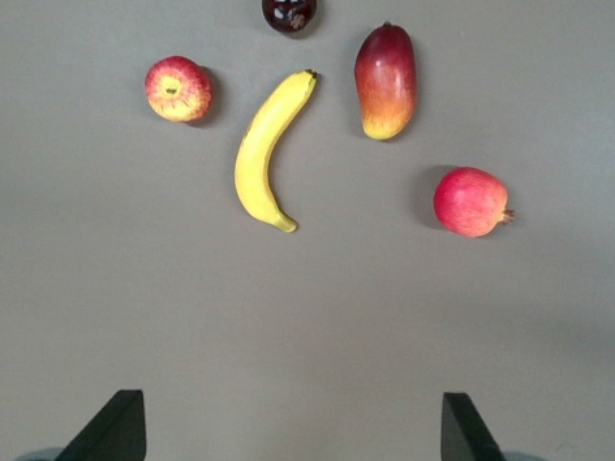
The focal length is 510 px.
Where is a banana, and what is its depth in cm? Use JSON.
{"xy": [275, 115], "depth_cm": 57.9}
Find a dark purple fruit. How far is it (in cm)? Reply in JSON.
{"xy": [289, 1], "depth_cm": 54.2}
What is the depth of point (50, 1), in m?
0.619
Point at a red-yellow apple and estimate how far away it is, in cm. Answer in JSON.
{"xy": [177, 85], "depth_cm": 55.2}
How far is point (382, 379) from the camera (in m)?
0.651
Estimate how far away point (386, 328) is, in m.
0.639
